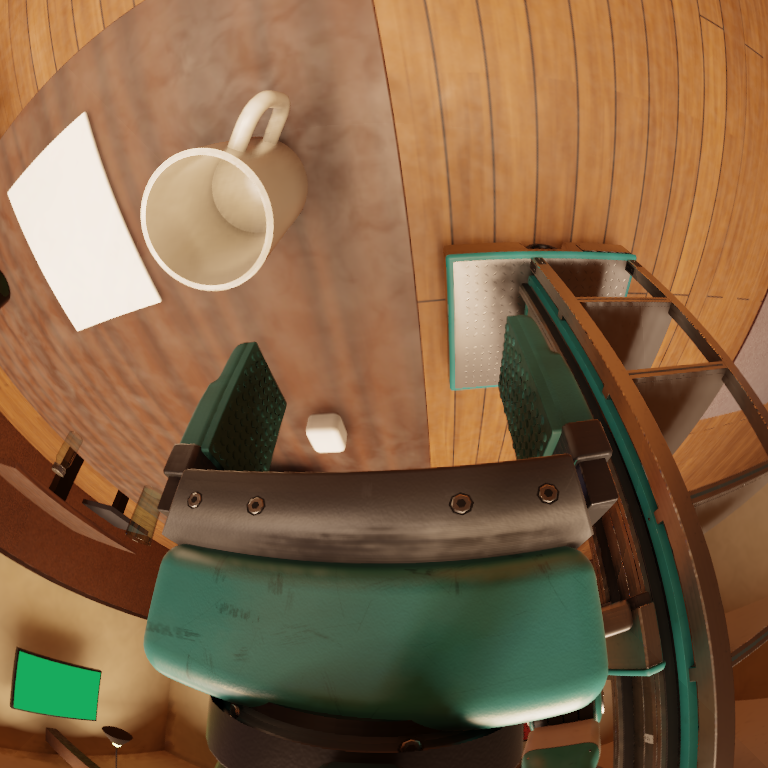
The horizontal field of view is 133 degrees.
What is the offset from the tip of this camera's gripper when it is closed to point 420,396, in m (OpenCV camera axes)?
(0.042, 0.022, 0.247)

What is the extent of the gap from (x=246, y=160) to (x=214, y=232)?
10.0cm

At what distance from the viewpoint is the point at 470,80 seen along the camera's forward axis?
61.0 centimetres

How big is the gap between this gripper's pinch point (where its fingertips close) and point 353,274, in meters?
0.17

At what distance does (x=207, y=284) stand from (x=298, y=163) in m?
0.11

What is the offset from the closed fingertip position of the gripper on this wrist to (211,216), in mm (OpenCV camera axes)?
(-134, -123, 81)

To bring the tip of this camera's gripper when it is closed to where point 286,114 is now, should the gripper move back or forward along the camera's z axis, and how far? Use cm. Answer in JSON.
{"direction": "forward", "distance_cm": 2.4}

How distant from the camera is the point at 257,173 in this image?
5.30 inches

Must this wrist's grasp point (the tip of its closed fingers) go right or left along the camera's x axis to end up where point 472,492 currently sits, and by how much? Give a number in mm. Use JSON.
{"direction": "right", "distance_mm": 18}

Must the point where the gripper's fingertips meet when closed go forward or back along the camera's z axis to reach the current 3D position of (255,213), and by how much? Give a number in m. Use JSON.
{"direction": "forward", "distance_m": 0.094}

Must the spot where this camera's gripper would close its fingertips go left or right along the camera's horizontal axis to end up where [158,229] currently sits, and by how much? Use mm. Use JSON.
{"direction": "left", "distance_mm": 140}

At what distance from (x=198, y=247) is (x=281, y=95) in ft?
0.38

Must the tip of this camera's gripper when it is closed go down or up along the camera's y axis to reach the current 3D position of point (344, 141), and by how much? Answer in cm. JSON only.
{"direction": "up", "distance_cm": 16.6}

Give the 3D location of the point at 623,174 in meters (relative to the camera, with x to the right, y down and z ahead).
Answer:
(0.781, -0.683, 0.729)

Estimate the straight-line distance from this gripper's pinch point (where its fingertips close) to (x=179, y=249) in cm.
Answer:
16.3

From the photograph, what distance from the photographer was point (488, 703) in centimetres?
3.2

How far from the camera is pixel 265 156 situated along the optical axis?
0.15 m

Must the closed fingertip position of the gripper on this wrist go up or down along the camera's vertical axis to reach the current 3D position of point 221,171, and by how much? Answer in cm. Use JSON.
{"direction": "up", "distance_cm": 15.6}

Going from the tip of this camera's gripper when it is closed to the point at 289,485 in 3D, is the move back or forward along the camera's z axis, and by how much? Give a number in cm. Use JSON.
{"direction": "back", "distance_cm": 6.3}

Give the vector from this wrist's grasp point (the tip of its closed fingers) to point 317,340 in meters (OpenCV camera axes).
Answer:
(-0.066, -0.035, 0.194)
